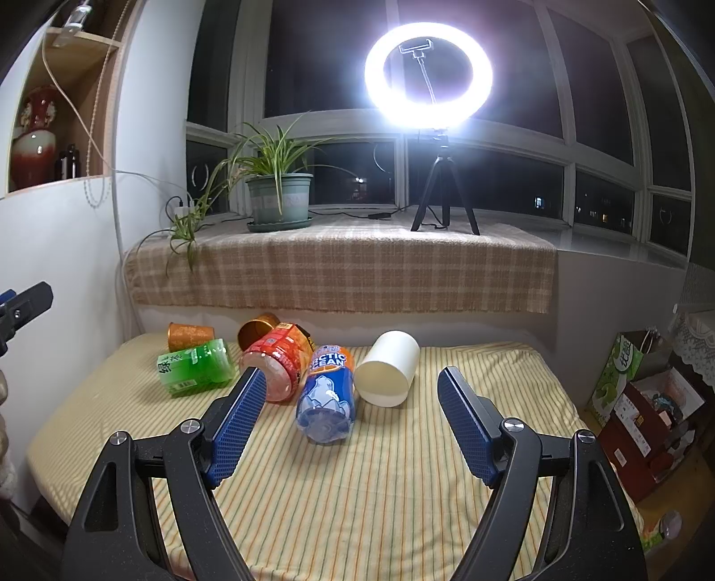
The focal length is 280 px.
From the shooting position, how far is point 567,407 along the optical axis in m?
0.281

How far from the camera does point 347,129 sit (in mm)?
1009

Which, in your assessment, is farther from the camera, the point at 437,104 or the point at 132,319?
the point at 132,319

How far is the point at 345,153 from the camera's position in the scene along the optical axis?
43.08 inches

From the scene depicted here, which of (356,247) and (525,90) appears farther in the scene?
(525,90)

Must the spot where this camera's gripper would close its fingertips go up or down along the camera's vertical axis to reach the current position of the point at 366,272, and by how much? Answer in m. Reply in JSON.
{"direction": "up", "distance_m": 0.077}

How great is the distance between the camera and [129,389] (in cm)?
33.2

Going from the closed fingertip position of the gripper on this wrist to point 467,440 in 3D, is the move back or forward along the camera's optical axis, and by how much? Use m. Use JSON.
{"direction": "back", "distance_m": 0.051}

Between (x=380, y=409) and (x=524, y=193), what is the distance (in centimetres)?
126.4

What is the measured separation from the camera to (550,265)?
0.412 metres

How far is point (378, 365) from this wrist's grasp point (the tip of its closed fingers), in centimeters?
20.0

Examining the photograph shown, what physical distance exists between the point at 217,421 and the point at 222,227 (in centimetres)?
73.5

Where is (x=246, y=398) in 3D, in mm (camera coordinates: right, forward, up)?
(-40, 93, -38)

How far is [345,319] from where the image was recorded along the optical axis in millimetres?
490

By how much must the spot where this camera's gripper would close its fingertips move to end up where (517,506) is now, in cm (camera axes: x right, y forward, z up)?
(3.7, -8.9, -1.2)

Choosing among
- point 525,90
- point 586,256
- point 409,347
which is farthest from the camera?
point 525,90

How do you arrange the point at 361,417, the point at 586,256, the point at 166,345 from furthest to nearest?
the point at 166,345 > the point at 586,256 > the point at 361,417

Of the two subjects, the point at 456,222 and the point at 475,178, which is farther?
the point at 475,178

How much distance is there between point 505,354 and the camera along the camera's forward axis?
16.33 inches

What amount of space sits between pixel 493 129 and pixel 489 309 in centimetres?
102.0

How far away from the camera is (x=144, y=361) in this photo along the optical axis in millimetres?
412

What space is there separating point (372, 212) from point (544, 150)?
936 millimetres

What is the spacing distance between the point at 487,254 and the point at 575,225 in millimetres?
1155

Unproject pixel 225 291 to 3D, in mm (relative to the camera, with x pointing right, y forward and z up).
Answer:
(-243, 490, 10)

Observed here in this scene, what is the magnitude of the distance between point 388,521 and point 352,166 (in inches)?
47.60

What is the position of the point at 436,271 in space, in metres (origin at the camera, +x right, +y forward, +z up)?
(0.139, 0.442, 0.042)

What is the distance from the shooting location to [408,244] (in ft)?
1.414
